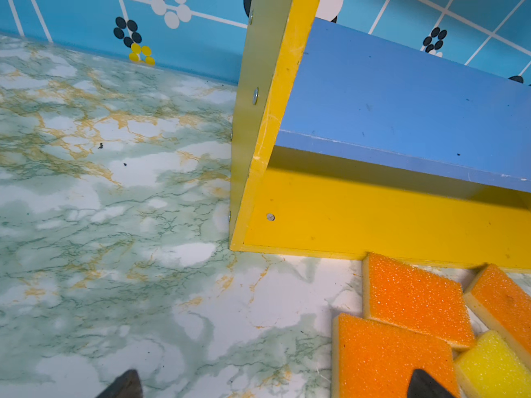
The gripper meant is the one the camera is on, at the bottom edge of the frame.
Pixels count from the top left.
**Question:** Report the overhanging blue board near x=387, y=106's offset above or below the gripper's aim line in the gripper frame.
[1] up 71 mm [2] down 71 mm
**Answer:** 1

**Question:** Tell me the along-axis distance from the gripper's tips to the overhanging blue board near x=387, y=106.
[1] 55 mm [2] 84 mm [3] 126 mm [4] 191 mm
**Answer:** 4

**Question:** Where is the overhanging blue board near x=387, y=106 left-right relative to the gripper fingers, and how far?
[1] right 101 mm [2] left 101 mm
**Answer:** 1

